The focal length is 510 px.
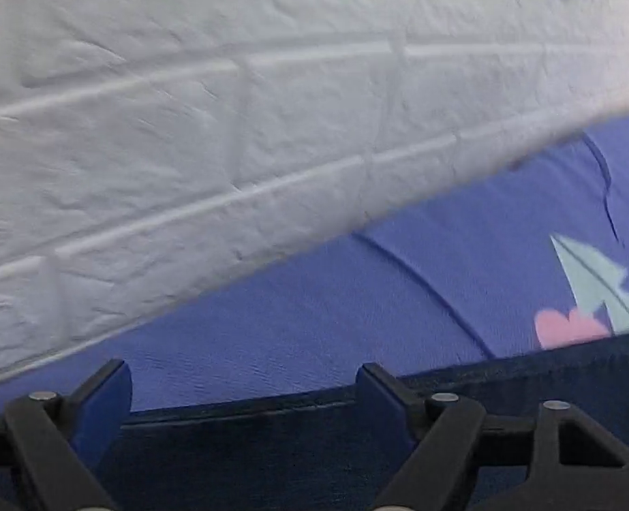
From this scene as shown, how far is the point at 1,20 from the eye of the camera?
0.135 m

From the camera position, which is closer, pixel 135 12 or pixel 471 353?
pixel 135 12

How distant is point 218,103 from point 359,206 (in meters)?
0.166

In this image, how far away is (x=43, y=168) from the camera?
7.32 inches

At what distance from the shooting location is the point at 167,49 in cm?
19.0

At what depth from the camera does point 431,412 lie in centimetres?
10.2

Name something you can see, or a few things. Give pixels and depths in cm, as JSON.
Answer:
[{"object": "white brick wall", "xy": [96, 58], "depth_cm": 17.1}]

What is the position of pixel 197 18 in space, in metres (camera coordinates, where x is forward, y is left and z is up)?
(0.190, 0.045, 0.098)

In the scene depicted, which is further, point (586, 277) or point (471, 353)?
point (586, 277)

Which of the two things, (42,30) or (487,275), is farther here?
(487,275)

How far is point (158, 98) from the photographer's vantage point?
0.668ft

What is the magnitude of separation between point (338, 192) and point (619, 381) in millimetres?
216

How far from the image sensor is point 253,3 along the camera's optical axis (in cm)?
20.2

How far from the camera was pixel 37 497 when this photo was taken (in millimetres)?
59

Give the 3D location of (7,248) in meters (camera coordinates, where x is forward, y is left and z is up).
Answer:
(0.196, 0.135, 0.003)

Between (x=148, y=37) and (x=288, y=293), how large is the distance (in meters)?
0.163

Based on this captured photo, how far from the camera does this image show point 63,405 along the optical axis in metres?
0.097

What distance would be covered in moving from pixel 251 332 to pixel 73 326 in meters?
0.098
